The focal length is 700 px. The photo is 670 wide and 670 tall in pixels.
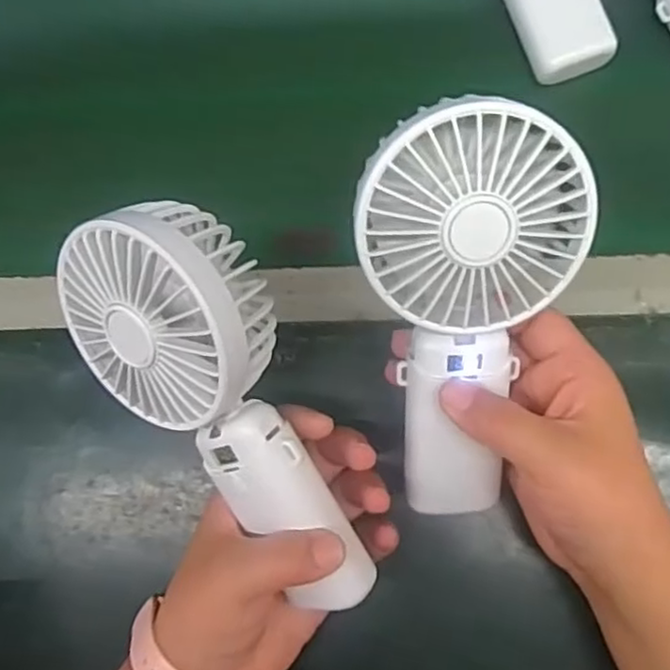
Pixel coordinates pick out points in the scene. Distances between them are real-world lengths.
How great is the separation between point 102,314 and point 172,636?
5.45 inches

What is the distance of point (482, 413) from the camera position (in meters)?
0.280

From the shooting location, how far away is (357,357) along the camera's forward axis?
1.242ft

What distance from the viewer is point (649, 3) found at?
392mm

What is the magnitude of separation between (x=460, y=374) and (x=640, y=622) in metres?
0.122

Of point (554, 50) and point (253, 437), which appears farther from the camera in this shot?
point (554, 50)

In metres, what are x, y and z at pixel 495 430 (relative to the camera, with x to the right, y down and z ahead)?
(0.064, 0.038, 0.276)

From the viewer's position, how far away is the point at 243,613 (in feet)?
0.915

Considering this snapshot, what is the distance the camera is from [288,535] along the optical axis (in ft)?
0.904

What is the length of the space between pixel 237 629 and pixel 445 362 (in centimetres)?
13.7

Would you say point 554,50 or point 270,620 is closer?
point 270,620

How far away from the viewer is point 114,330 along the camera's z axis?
27.0 centimetres

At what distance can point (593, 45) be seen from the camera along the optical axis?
382mm

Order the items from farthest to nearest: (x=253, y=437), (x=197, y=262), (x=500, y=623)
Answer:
1. (x=500, y=623)
2. (x=253, y=437)
3. (x=197, y=262)

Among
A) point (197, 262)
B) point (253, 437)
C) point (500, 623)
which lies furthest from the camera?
point (500, 623)

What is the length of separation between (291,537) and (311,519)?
0.047 ft

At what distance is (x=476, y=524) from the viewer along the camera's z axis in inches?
14.06

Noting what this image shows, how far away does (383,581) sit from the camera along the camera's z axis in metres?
0.356

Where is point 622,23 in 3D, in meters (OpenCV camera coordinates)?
(0.162, -0.176, 0.393)

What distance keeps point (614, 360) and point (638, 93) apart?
0.158 meters

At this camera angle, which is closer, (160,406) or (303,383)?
(160,406)

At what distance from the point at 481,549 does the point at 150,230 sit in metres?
0.230

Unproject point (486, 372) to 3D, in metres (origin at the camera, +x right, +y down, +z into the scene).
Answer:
(0.064, 0.016, 0.294)
